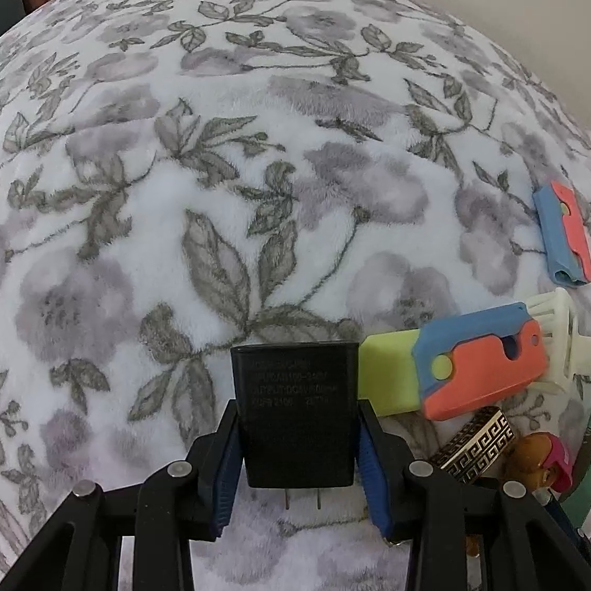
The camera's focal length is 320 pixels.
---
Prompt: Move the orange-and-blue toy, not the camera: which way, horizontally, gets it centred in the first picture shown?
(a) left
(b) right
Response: a

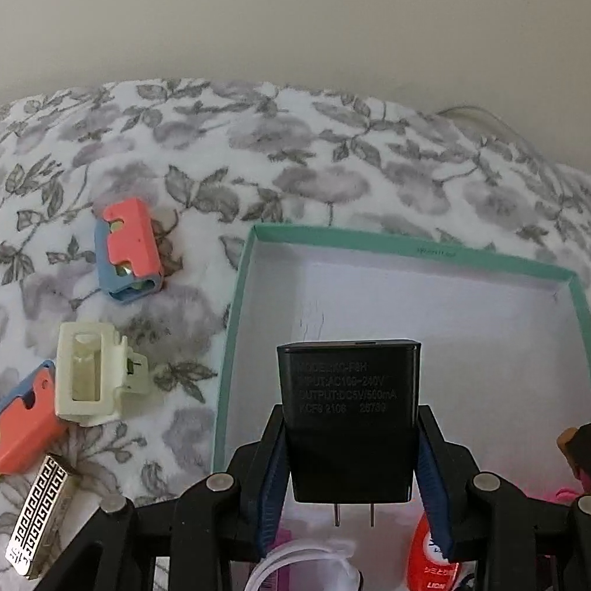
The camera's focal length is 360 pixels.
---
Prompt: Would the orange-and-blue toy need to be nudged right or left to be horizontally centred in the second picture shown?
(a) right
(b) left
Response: a

